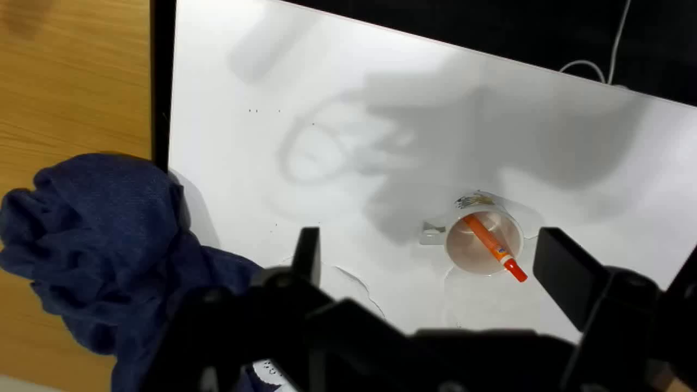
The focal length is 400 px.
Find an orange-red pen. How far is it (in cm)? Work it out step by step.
Pixel: (482, 233)
Edge pixels: (467, 215), (524, 280)
Apparent size = sqrt((524 - 467)^2 + (280 - 215)^2) = 86 px
True size: about 10.4 cm
Depth = focal length * true size / apparent size = 400 * 10.4 / 86 = 48.4 cm
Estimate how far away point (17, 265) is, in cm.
58.5
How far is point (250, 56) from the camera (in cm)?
52.6
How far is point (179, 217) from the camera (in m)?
0.645
